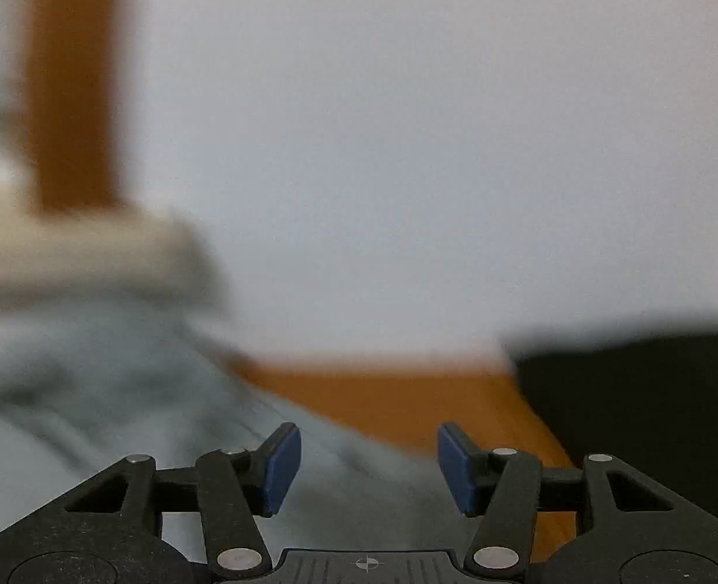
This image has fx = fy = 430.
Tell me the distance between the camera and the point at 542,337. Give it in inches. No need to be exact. 14
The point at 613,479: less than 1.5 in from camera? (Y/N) N
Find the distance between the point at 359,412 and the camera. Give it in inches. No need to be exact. 12
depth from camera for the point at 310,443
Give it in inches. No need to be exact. 11
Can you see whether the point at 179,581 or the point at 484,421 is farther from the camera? point at 484,421
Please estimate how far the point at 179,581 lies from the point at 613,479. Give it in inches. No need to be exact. 3
